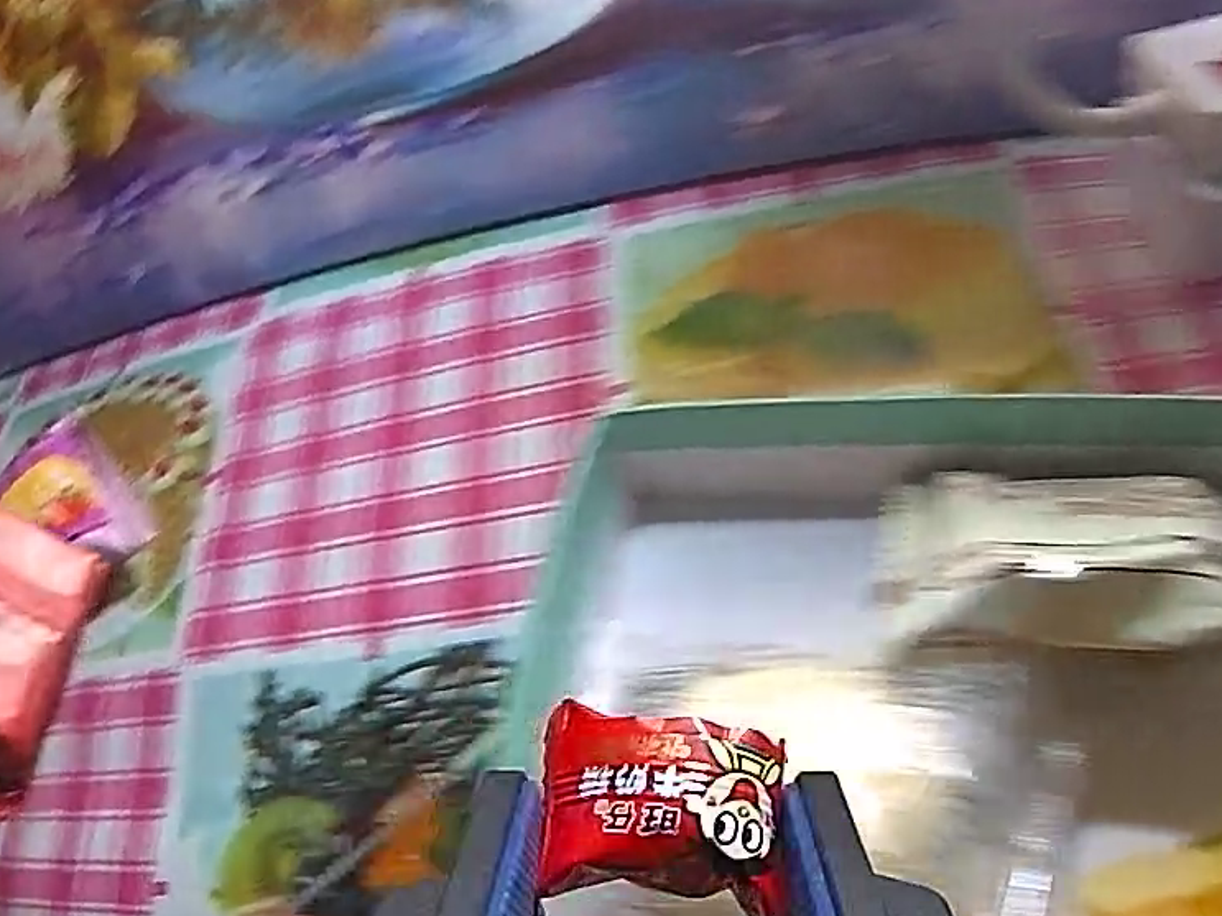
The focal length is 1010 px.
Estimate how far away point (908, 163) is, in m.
0.281
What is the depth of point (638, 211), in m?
0.297
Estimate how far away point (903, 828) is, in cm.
15.1
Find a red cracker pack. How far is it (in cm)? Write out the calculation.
Position in the image: (671, 803)
Opposite edges: (654, 886), (688, 717)
Span in pixels = sqrt((688 - 654)^2 + (886 - 717)^2) = 172 px
Physical span: about 2.1 cm
Depth = focal length * physical span / span in pixels = 1010 * 2.1 / 172 = 12.3 cm
